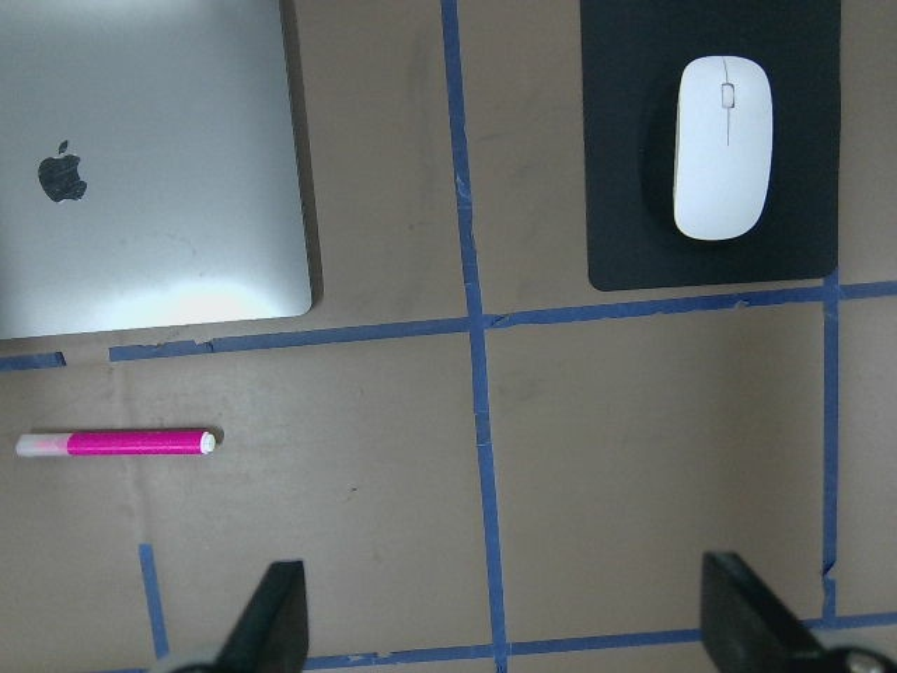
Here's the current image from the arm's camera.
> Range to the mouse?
395 mm
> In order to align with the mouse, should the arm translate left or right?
right
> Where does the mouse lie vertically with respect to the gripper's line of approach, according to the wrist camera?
up: 166 mm
